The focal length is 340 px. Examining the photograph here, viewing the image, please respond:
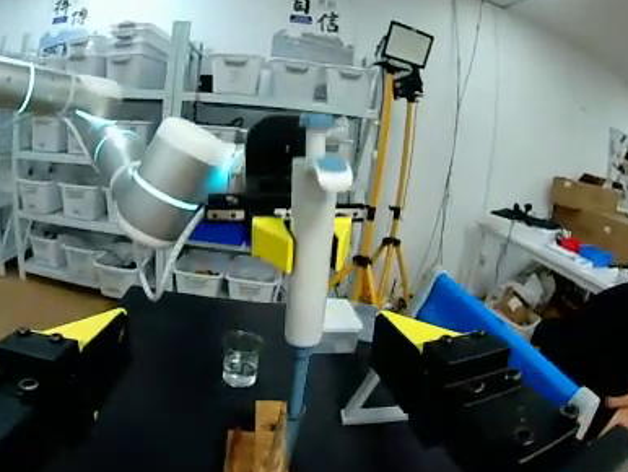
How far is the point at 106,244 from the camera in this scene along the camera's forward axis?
2.05 m

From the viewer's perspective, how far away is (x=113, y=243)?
6.785 ft

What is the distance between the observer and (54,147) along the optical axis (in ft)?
5.54

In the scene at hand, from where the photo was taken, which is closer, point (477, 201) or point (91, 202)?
point (91, 202)

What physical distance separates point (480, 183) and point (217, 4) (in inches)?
99.29

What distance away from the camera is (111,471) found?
0.30 metres

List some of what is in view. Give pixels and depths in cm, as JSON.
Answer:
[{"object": "tube", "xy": [277, 454], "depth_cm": 26.2}]

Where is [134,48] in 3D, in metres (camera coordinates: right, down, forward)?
(-1.007, -1.075, 1.556)

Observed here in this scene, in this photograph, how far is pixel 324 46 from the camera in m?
2.19

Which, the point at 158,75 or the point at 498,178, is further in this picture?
the point at 498,178

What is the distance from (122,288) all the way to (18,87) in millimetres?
1663

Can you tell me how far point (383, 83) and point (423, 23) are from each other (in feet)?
3.60

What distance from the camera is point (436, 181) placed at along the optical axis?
256.9cm

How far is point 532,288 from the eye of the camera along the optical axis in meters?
2.45

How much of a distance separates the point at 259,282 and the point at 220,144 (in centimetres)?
167.2

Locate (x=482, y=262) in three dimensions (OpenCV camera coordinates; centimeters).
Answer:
(150.4, 27.0, 278.9)

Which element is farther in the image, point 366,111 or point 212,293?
point 212,293

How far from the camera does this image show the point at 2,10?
1.60 metres
